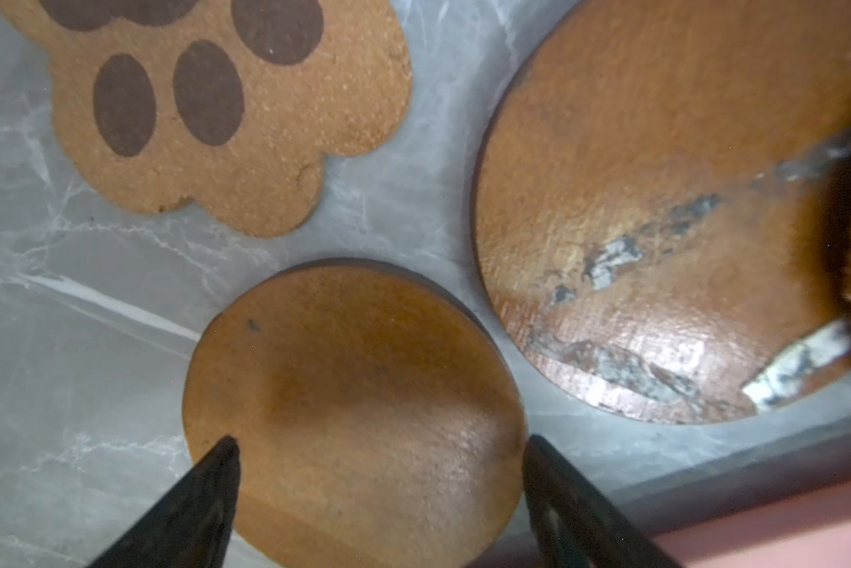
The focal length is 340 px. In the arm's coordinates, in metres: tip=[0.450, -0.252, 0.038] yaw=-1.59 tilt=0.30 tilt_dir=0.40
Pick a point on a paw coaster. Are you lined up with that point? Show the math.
Paw coaster: pixel (223, 95)
Where the gripper would land: (383, 433)
Error right in the picture ≈ -0.044 m
Error up in the picture ≈ 0.091 m
Picture right, in the arm's axes = (cos(yaw), sin(yaw)) = (cos(-1.59), sin(-1.59)) = (-0.019, -1.000)
Picture up, in the arm's axes = (-sin(yaw), cos(yaw)) = (1.000, -0.019)
Move = error right * picture right + error up * picture up = -0.044 * (-0.019, -1.000) + 0.091 * (1.000, -0.019) = (0.092, 0.042) m
Target = tip + move = (0.450, -0.252) + (0.092, 0.042) = (0.542, -0.210) m
Length of the move = sqrt(0.092^2 + 0.042^2) = 0.101 m
Lined up (within 0.02 m)? 0.101 >= 0.02, so no
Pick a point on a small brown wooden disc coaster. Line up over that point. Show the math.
Small brown wooden disc coaster: pixel (355, 412)
Where the gripper would land: (383, 433)
Error right in the picture ≈ -0.008 m
Error up in the picture ≈ 0.006 m
Picture right, in the arm's axes = (cos(yaw), sin(yaw)) = (cos(-1.59), sin(-1.59)) = (-0.019, -1.000)
Picture up, in the arm's axes = (-sin(yaw), cos(yaw)) = (1.000, -0.019)
Move = error right * picture right + error up * picture up = -0.008 * (-0.019, -1.000) + 0.006 * (1.000, -0.019) = (0.006, 0.008) m
Target = tip + move = (0.450, -0.252) + (0.006, 0.008) = (0.456, -0.244) m
Length of the move = sqrt(0.006^2 + 0.008^2) = 0.010 m
Lined up before moving (within 0.02 m)? 0.010 < 0.02, so yes
